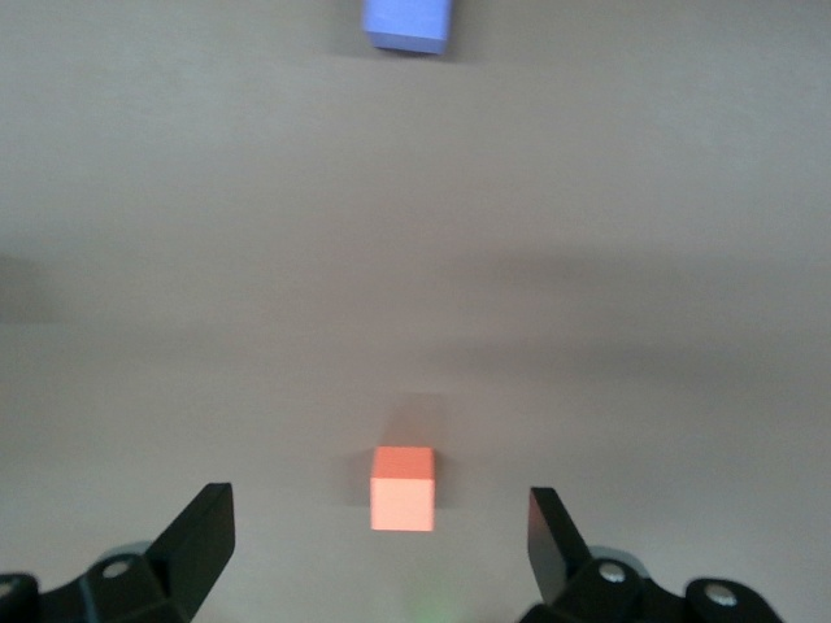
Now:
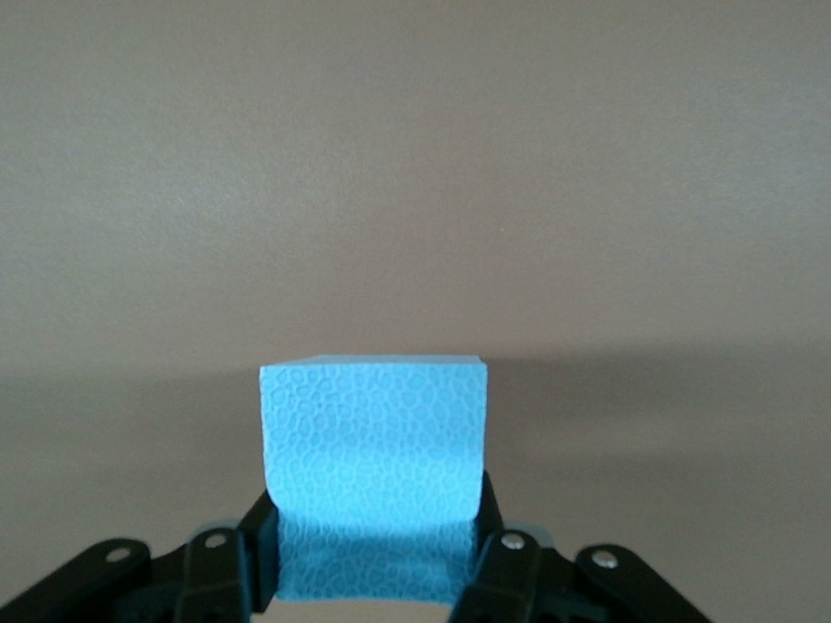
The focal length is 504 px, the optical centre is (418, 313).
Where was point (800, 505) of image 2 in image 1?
[596, 349]
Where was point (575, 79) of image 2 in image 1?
[515, 141]
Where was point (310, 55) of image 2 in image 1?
[386, 118]
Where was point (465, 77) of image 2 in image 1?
[461, 135]
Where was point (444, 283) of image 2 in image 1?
[442, 235]
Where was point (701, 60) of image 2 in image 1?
[577, 136]
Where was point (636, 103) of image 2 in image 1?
[543, 155]
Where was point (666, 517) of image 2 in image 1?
[534, 350]
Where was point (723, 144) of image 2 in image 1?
[582, 179]
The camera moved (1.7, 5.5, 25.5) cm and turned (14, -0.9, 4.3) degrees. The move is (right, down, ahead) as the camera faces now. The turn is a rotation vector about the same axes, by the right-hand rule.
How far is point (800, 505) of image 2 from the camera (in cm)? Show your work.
Same point in image 1: (596, 349)
Lens distortion: small
Corrected for the turn = (596, 349) rotated by (-14, 0.9, -4.3) degrees = (621, 463)
Disparity in x = 621 - 800 = -179 px
Pixels from centre = 621 - 418 = 203 px
Depth = (focal length · move right - pixels from centre · move ahead) / disparity = (504 · 1.7 - 203 · 25.5) / (-179) = (856.8 - 5176.5) / (-179) = -4319.7 / (-179) = 24.1 cm
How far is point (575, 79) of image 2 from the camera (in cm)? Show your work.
Same point in image 1: (515, 141)
Lens distortion: small
Corrected for the turn = (515, 141) rotated by (-14, 0.9, -4.3) degrees = (510, 263)
Disparity in y = 263 - 79 = 184 px
Pixels from centre = 263 - 313 = -50 px
Depth = (focal length · move down - pixels from centre · move ahead) / disparity = (504 · 5.5 - (-50) · 25.5) / 184 = (2772 - (-1275)) / 184 = 4047 / 184 = 22.0 cm
